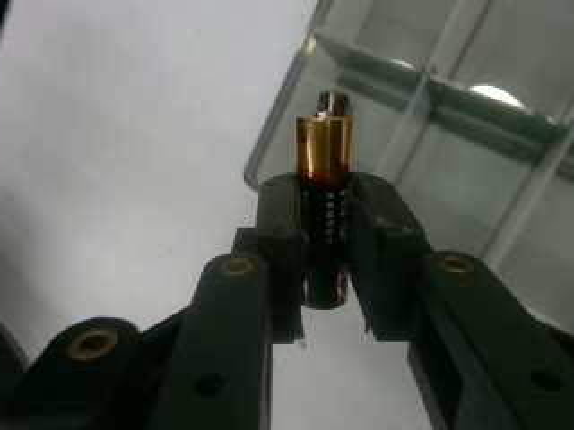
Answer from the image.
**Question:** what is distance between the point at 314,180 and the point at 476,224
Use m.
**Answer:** 0.103

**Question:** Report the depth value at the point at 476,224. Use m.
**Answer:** 0.161

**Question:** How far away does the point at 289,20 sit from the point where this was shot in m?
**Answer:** 0.195

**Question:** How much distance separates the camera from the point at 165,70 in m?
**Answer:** 0.228

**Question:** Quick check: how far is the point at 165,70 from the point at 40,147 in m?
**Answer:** 0.116

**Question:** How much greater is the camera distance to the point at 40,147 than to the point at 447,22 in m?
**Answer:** 0.107

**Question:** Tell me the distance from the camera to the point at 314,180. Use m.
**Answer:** 0.089

